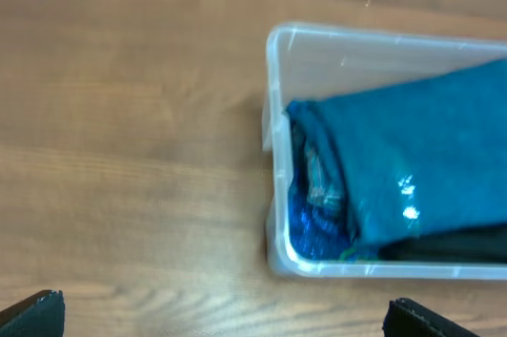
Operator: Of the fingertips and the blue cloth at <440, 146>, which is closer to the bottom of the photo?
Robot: The fingertips are closer to the bottom edge than the blue cloth at <440, 146>.
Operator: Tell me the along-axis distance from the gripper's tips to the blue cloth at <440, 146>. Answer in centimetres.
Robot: Looks like 25.4 cm.
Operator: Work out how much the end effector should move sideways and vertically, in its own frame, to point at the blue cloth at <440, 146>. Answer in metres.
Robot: Move 0.213 m right and 0.038 m down.
